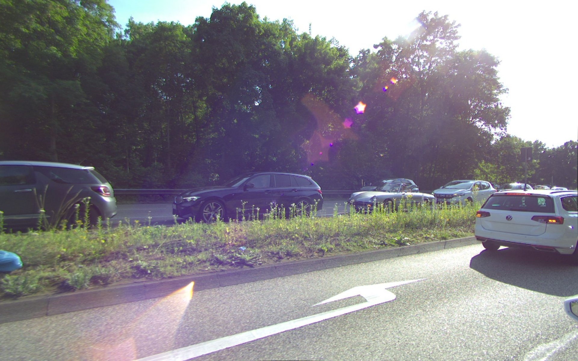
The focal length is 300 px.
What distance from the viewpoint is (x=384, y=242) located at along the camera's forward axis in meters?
6.84

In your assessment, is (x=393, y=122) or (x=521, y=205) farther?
(x=393, y=122)

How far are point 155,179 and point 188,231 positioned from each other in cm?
1567

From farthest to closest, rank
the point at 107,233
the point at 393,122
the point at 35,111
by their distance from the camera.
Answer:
the point at 393,122
the point at 35,111
the point at 107,233

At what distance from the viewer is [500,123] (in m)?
40.2

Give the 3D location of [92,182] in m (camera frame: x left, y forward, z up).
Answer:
(4.33, 6.47, 0.01)

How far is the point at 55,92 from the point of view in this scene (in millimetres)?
15579

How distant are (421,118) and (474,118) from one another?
35.6ft

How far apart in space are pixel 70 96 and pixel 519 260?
66.7 ft

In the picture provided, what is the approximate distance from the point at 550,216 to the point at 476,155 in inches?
1484

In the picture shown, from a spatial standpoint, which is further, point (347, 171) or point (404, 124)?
point (404, 124)

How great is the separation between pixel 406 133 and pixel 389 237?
1137 inches

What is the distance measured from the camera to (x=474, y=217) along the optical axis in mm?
6120

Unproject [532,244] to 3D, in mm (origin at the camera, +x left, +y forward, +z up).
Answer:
(-4350, 5349, -1069)

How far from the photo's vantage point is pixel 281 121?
24.1 m

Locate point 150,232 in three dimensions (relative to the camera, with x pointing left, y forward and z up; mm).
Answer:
(2548, 5359, -874)

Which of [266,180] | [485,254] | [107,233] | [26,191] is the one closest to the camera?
[107,233]

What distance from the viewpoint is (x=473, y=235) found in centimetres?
605

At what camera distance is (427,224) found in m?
8.87

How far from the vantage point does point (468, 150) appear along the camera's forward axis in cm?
3827

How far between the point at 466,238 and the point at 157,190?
15.8m

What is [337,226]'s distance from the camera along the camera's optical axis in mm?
7260

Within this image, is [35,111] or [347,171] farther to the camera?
[347,171]
